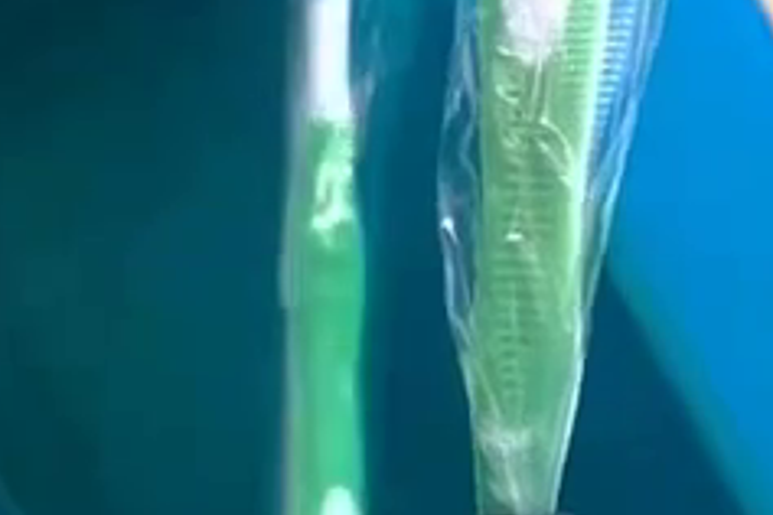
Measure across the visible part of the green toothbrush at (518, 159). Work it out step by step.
Physical span ≈ 1.8 cm
Edges: (442, 150), (620, 172)
Apparent span = √((620 - 442)² + (172 - 150)²) = 179 px
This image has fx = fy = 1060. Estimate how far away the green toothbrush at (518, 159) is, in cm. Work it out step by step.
Distance = focal length · physical span / apparent span = 1060 · 1.8 / 179 = 10.7 cm
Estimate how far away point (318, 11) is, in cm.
13.0
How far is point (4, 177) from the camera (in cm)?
17.0
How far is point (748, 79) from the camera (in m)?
0.126
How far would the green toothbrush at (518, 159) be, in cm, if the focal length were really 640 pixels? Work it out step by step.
Distance = focal length · physical span / apparent span = 640 · 1.8 / 179 = 6.4 cm
